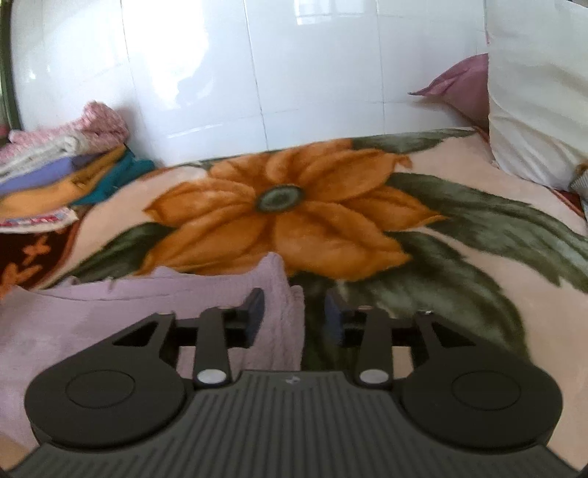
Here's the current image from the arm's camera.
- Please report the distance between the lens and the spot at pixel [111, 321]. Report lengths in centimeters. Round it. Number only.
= 22
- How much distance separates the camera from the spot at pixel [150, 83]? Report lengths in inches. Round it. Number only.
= 23
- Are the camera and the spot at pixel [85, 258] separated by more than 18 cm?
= Yes.
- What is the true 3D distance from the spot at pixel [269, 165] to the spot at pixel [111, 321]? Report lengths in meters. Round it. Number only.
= 0.39
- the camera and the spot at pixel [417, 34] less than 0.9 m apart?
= Yes.
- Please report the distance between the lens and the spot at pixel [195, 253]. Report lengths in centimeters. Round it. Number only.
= 37
